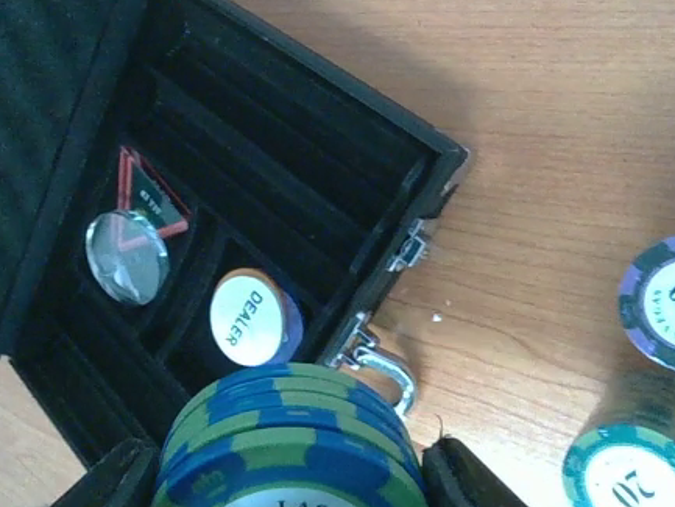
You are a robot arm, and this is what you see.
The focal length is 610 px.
the token at pixel (156, 195) camera distance (cm): 35.9
lens-to-case at pixel (296, 175) distance (cm): 30.6
the spot at (317, 420) depth from viewpoint (cm): 8.0
depth reading for the spot at (275, 350) (cm): 30.9
